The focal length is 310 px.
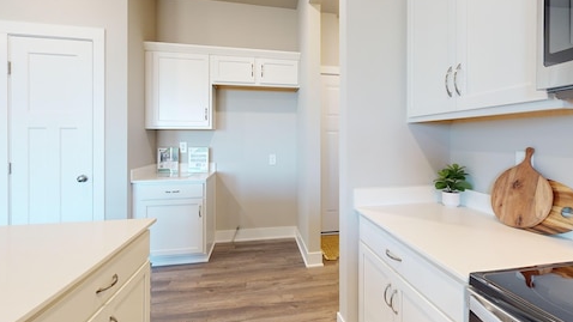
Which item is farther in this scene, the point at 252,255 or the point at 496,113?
the point at 252,255

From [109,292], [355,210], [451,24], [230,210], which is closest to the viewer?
[109,292]

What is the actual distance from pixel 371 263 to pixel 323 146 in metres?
2.61

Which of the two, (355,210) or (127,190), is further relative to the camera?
(127,190)

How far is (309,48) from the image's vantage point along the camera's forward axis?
310cm

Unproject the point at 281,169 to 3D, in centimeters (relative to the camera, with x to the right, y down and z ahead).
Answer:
(-5, 12, 400)

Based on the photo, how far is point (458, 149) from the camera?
1785mm

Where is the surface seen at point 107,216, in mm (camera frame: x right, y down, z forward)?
(-1585, 506, 2875)

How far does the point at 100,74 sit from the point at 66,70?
0.89 ft

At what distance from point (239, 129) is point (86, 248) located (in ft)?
9.38

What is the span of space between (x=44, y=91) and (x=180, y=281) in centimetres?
201

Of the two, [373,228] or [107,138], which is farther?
[107,138]

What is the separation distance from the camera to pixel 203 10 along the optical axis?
3908 millimetres

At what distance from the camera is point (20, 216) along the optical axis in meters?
2.84

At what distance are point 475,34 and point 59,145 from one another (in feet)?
10.5

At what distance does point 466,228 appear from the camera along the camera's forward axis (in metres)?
1.26

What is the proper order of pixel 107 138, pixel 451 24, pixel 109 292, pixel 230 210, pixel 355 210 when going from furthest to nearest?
pixel 230 210 > pixel 107 138 > pixel 355 210 > pixel 451 24 > pixel 109 292

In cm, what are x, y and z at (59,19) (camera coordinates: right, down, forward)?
(-192, -119, 290)

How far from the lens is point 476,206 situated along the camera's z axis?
63.5 inches

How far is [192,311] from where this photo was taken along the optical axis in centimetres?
223

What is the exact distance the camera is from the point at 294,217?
402 cm

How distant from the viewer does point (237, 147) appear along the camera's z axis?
3.92 meters

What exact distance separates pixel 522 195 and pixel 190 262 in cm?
295
